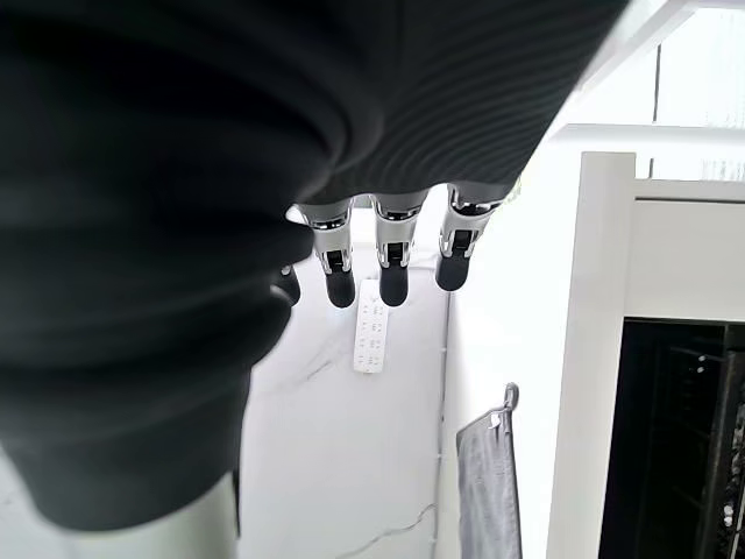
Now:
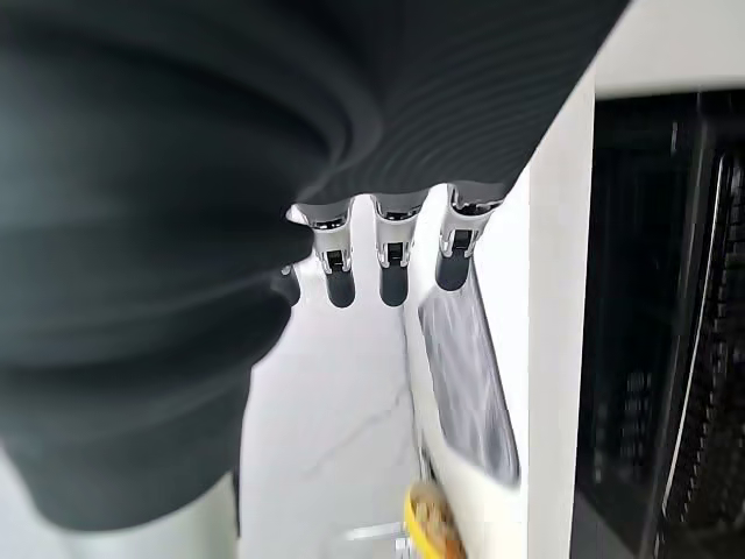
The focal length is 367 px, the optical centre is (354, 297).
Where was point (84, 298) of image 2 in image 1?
on the gripper
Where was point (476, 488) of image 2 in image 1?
out of view
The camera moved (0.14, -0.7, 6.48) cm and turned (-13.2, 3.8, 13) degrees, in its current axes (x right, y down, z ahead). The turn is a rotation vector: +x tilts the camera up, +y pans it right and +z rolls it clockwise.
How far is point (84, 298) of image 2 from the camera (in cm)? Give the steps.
Match in image 1: it moves with the camera, so can't triangulate
Depth ≈ 4.8 cm
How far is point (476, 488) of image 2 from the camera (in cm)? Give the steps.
Match in image 1: out of view, so can't triangulate
Depth ≈ 49.5 cm
